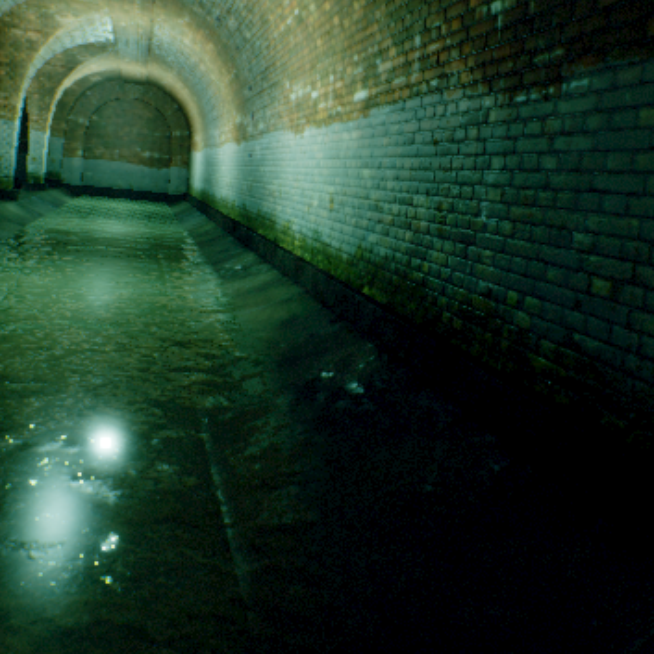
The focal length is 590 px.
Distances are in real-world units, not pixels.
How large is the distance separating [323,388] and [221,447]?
926 millimetres

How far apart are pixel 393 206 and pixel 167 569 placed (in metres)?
3.00

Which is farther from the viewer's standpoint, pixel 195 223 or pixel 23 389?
pixel 195 223

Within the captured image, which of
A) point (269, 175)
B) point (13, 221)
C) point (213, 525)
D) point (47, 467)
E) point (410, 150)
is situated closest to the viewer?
point (213, 525)

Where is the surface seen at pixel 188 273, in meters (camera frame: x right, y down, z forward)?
(-1.98, -0.85, 8.81)

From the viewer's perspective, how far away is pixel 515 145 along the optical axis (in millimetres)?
3070

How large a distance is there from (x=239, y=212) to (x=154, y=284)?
3.75 meters

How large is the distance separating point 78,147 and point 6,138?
9.80 m

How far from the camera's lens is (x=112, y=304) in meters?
7.12

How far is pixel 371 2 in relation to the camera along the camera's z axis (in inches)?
190

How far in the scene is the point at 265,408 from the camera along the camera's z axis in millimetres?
4027

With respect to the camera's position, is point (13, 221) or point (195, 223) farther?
point (195, 223)

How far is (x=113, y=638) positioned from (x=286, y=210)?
21.0ft

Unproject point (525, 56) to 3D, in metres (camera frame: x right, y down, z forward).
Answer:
(1.08, -1.47, 2.94)

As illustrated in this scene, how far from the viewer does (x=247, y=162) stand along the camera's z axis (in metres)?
11.2

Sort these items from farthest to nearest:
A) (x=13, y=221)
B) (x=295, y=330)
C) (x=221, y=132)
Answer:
(x=221, y=132) > (x=13, y=221) > (x=295, y=330)

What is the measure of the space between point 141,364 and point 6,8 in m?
8.05

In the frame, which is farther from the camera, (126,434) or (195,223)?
(195,223)

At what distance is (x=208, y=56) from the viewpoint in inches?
504

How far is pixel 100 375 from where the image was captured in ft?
15.9

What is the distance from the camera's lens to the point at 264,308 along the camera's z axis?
6387 millimetres

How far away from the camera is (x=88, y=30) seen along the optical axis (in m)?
13.8

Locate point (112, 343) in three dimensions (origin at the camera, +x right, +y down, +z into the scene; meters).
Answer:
(-1.90, 0.09, 5.65)
